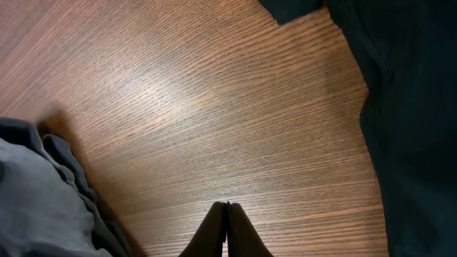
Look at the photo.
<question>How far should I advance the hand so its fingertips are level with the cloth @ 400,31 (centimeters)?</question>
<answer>About 7.5 centimeters along the axis.</answer>
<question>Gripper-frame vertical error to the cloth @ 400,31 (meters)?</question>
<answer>Shift 0.066 meters up.</answer>
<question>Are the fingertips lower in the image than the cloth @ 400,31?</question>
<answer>Yes.</answer>
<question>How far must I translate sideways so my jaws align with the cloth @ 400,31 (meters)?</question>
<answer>Should be 0.102 meters to the right.</answer>
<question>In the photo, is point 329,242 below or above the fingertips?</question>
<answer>Point 329,242 appears below the fingertips in the photo.</answer>
